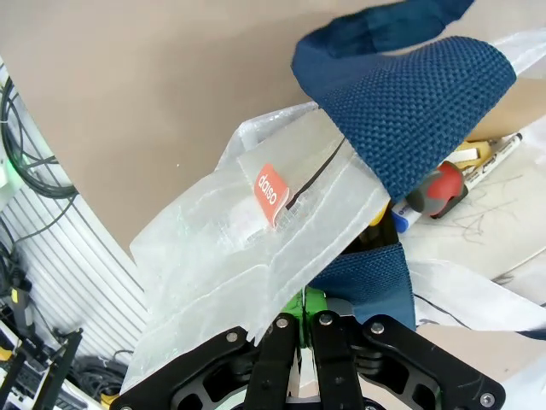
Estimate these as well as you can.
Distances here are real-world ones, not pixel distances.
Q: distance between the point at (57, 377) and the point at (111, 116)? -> around 565 mm
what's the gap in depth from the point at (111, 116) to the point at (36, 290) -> around 309 mm
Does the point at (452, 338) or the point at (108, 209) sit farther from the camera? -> the point at (452, 338)
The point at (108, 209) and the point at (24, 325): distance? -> around 611 mm
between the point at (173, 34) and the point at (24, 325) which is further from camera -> the point at (24, 325)
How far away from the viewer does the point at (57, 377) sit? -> around 458 mm
